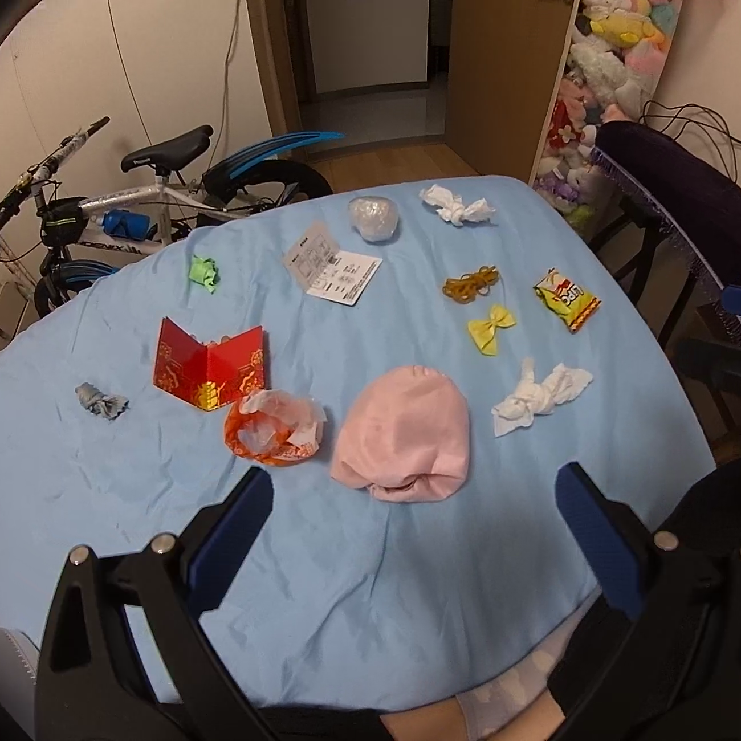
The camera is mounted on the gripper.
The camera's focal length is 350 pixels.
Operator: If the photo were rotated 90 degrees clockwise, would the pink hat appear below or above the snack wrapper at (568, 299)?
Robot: above
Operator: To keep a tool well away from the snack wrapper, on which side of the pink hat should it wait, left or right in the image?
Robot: left
